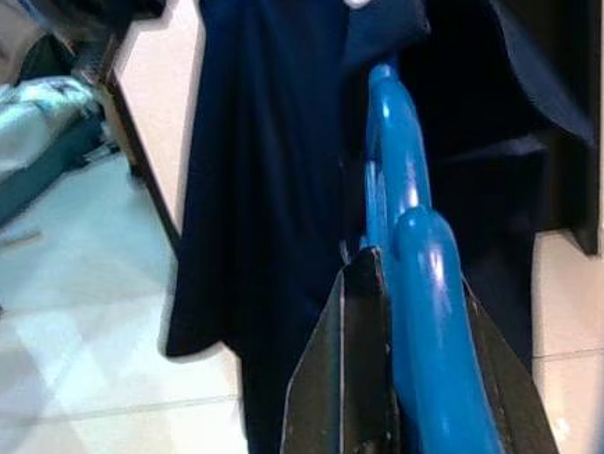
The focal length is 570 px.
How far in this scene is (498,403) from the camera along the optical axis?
0.069 meters

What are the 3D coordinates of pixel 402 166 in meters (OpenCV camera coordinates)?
(0.017, -0.010, 0.093)

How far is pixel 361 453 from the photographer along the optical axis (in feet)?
0.213

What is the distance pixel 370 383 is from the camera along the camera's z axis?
0.229 feet

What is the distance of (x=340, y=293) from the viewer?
3.22 inches

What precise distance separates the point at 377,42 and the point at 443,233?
0.177 feet

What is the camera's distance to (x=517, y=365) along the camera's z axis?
0.249 feet

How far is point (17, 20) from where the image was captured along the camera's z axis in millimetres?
294

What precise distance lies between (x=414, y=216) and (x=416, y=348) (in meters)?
0.020

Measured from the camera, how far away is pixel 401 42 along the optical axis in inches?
4.34

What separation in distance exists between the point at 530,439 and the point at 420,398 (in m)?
0.017

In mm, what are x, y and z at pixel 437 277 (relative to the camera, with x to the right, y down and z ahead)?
(17, 6, 69)

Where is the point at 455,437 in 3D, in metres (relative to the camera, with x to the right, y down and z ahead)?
(0.016, 0.022, 0.061)

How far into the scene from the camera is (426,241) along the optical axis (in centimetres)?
7.3

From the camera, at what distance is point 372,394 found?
2.71 inches
